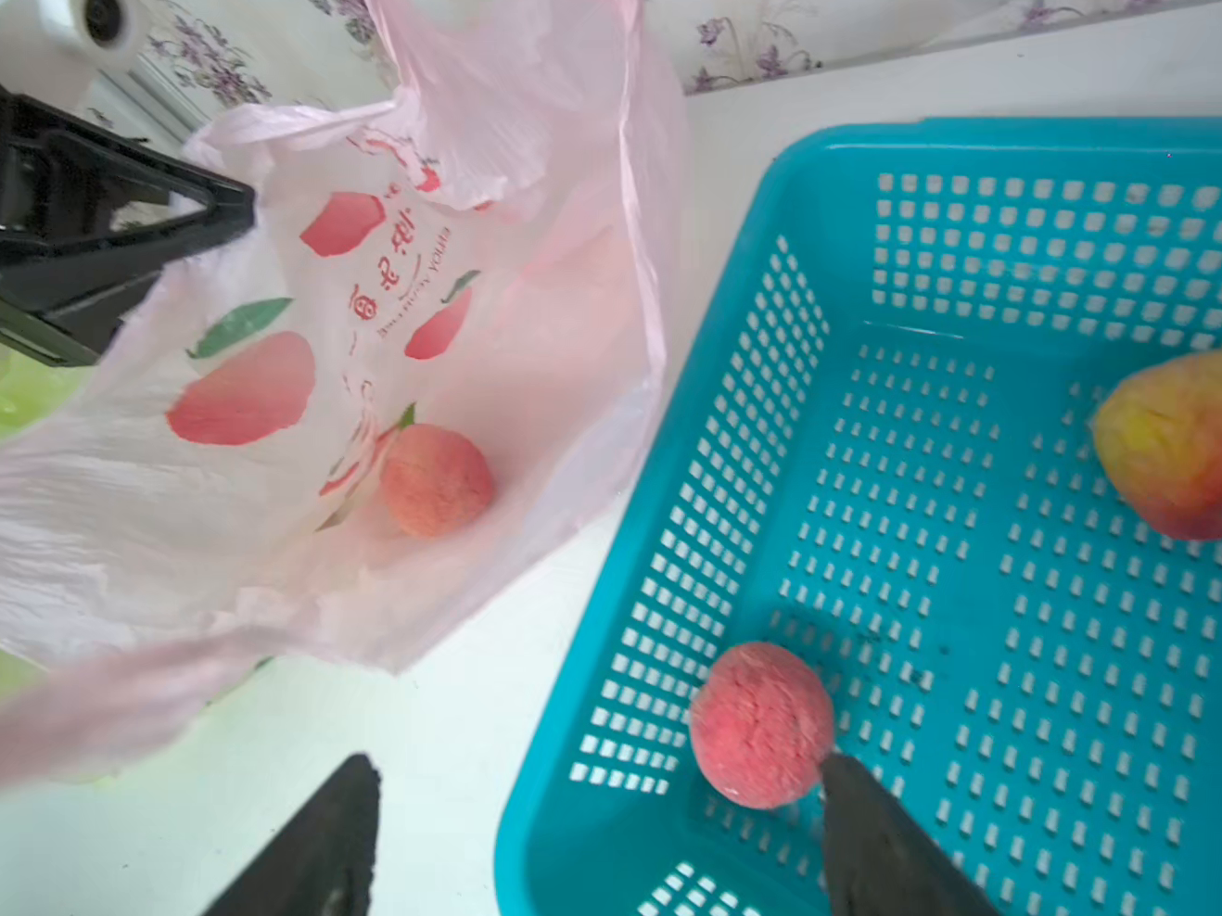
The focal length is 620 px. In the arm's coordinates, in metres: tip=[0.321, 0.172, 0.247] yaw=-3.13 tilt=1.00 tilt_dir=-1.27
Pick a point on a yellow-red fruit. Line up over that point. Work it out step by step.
Yellow-red fruit: pixel (1219, 442)
Going straight down, the gripper lands at: (782, 786)
Error right in the image ≈ 0.172 m
Error up in the image ≈ 0.107 m
Image right, in the arm's axes = (cos(yaw), sin(yaw)) = (cos(-3.13), sin(-3.13)) = (-1.000, -0.012)
Image up, in the arm's axes = (-sin(yaw), cos(yaw)) = (0.012, -1.000)
Move = error right × image right + error up × image up = 0.172 × (-1.000, -0.012) + 0.107 × (0.012, -1.000) = (-0.171, -0.109) m
Target = tip + move = (0.321, 0.172) + (-0.171, -0.109) = (0.150, 0.063) m
Length of the move = √((-0.171)² + (-0.109)²) = 0.203 m
Already lined up (within 0.02 m)? 0.203 ≥ 0.02, so no
